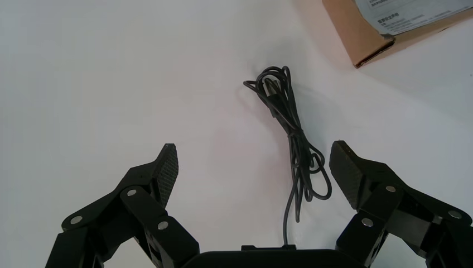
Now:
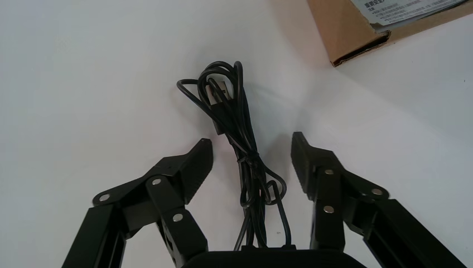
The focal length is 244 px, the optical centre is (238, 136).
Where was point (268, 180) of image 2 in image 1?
[311, 152]
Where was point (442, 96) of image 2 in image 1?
[452, 88]
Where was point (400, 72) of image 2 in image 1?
[412, 70]
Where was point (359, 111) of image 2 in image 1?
[380, 102]
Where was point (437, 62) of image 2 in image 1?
[444, 61]
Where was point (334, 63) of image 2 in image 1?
[357, 65]
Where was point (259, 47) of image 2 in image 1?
[298, 57]
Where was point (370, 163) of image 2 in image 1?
[393, 143]
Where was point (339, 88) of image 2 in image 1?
[362, 85]
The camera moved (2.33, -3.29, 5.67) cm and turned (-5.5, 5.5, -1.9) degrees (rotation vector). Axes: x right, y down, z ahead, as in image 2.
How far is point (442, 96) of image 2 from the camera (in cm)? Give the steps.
In image 1: (452, 88)
Lens distortion: small
With the camera's turn undone = (452, 88) rotated by (5.5, -5.5, 1.9) degrees = (419, 74)
Parallax in x = 419 - 442 = -23 px
Pixels from centre = 419 - 238 = 181 px
Depth = (focal length · move right - pixels from centre · move ahead) / parallax = (244 · 2.33 - 181 · 5.67) / (-23) = (568.52 - 1026.27) / (-23) = -457.75 / (-23) = 19.9 cm
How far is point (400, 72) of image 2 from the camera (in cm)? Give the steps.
In image 1: (412, 70)
Lens distortion: small
With the camera's turn undone = (412, 70) rotated by (5.5, -5.5, 1.9) degrees = (386, 54)
Parallax in y = 54 - 72 = -18 px
Pixels from centre = 54 - 136 = -82 px
Depth = (focal length · move down - pixels from centre · move ahead) / parallax = (244 · (-3.29) - (-82) · 5.67) / (-18) = (-802.76 - (-464.94)) / (-18) = -337.82 / (-18) = 18.8 cm
